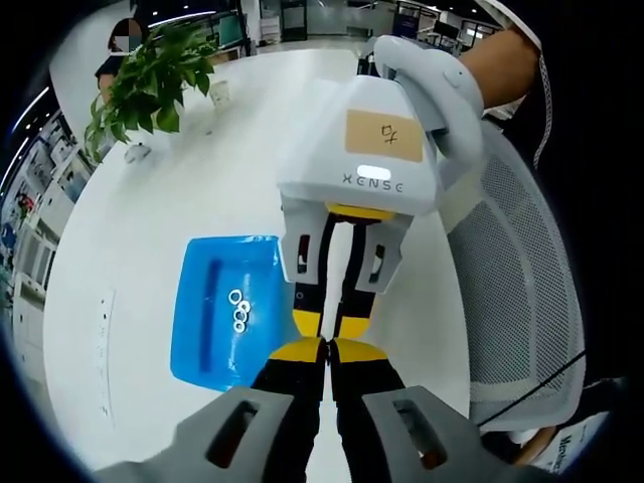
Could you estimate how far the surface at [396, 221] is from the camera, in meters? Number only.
0.133

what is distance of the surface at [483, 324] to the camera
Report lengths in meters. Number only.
0.241

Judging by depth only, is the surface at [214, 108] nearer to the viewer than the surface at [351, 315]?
nope

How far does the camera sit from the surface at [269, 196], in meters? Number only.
0.324

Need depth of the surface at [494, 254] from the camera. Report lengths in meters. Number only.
0.250

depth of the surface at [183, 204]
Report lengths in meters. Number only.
0.321

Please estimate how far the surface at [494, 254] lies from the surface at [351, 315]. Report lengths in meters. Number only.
0.262

